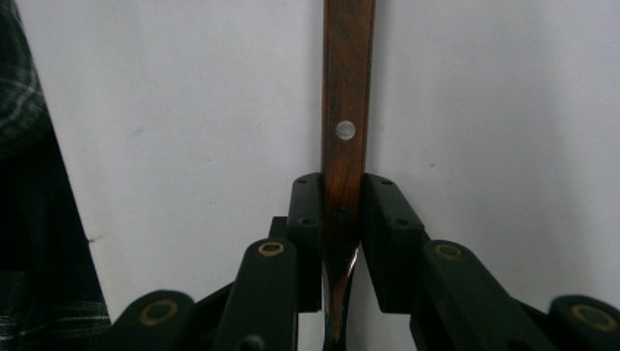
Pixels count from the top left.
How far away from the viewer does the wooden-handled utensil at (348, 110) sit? 8.6cm
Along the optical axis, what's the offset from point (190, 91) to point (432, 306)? -5.5cm
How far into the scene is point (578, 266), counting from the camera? 11.2cm
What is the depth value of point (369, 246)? 8.4cm
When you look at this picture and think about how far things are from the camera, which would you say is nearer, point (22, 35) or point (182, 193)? Point (182, 193)
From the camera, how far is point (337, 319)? 9.6cm
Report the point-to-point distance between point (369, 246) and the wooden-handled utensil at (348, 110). 3.7cm
